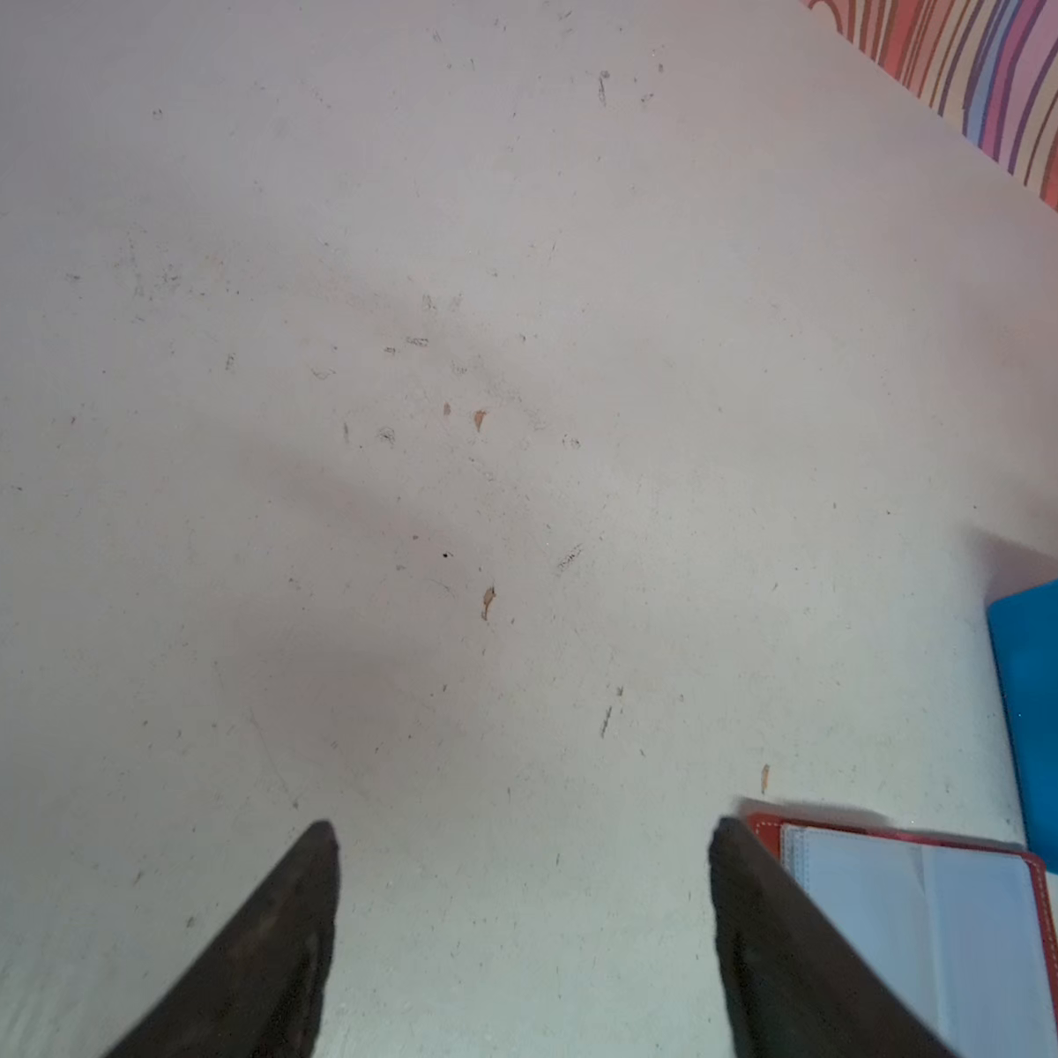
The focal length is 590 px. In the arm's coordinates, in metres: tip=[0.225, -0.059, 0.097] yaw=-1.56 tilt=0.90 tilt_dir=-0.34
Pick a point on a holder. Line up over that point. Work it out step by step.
Holder: at (958, 924)
Where the gripper would land: (399, 817)
Error right in the image ≈ 0.210 m
Error up in the image ≈ -0.041 m
Image right, in the arm's axes = (cos(yaw), sin(yaw)) = (cos(-1.56), sin(-1.56)) = (0.011, -1.000)
Image up, in the arm's axes = (-sin(yaw), cos(yaw)) = (1.000, 0.011)
Move = error right × image right + error up × image up = 0.210 × (0.011, -1.000) + (-0.041) × (1.000, 0.011) = (-0.039, -0.210) m
New position = tip + move = (0.225, -0.059) + (-0.039, -0.210) = (0.186, -0.269) m
Distance to move = √((-0.039)² + (-0.210)²) = 0.214 m
Lined up before the move (within 0.02 m)? 0.214 ≥ 0.02, so no
